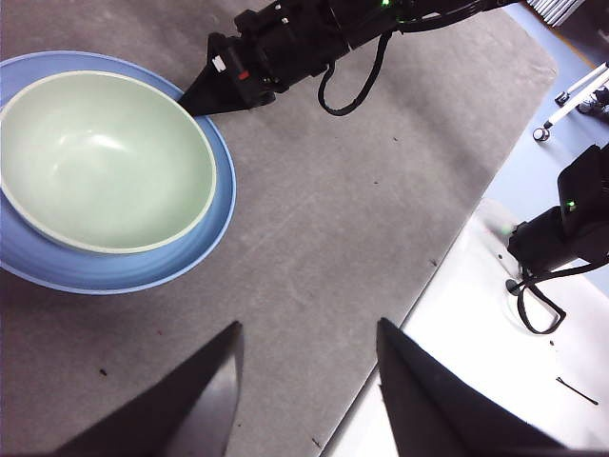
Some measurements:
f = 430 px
(1) In photo terms, if a rope tied to the bowl at (108, 166) is pulled leftwards, does the bowl at (108, 166) move away from the centre or toward the centre?
Solution: away from the centre
(2) If you covered the half of the photo that doesn't show the part of the blue plate at (43, 262), which half would stay visible, right or left?
Solution: left
(3) Which way should the bowl at (108, 166) slide to get closer to the centre of the photo, right or left?
Solution: right
(4) Which half of a mirrored copy of this photo contains the part of the blue plate at (43, 262), right or left?
Solution: right
